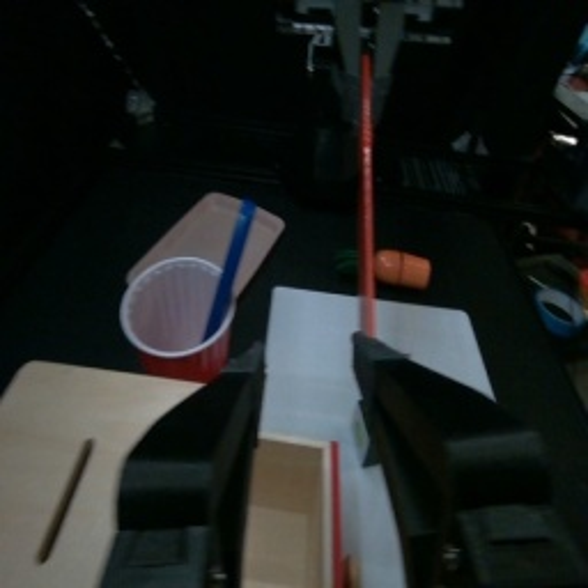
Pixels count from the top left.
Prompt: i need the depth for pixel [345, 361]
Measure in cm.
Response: 48.7 centimetres

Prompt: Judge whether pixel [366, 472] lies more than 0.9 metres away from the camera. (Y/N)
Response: N

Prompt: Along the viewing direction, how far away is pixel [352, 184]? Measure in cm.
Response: 70.8 centimetres

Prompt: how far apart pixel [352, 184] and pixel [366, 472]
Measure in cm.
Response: 44.6 centimetres

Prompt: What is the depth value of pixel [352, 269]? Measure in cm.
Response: 58.6 centimetres

